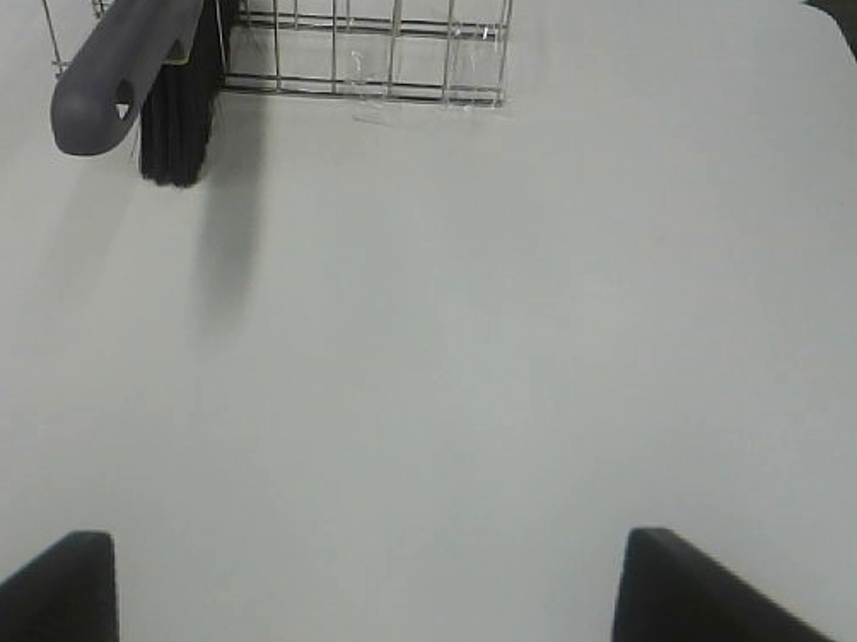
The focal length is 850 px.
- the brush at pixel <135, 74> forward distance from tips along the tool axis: 284 millimeters
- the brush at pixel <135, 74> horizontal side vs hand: left
